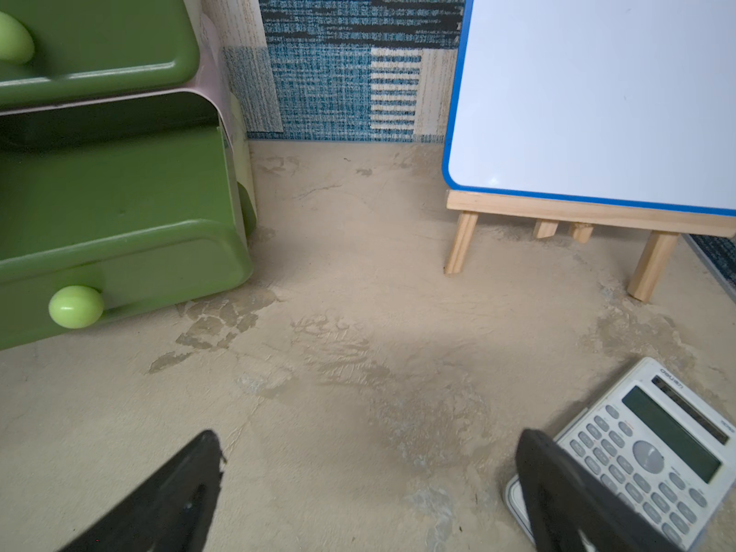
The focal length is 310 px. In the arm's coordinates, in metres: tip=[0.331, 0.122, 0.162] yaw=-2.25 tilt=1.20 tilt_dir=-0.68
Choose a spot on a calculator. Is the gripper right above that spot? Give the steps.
Calculator: pixel (651, 444)
Spot straight below the gripper: (371, 517)
Offset right in the image: about 0.198 m
Offset up in the image: about 0.039 m
Image right, in the arm's axes = (cos(yaw), sin(yaw)) = (cos(-2.25), sin(-2.25)) = (-0.628, -0.778)
Image up, in the arm's axes = (-sin(yaw), cos(yaw)) = (0.778, -0.628)
Move = offset right * image right + offset up * image up = 0.198 * (-0.628, -0.778) + 0.039 * (0.778, -0.628) = (-0.094, -0.179) m
Goal = tip + move = (0.331, 0.122) + (-0.094, -0.179) = (0.237, -0.057) m
Distance to move = sqrt((-0.094)^2 + (-0.179)^2) = 0.202 m
Lined up (within 0.02 m)? 0.202 >= 0.02, so no
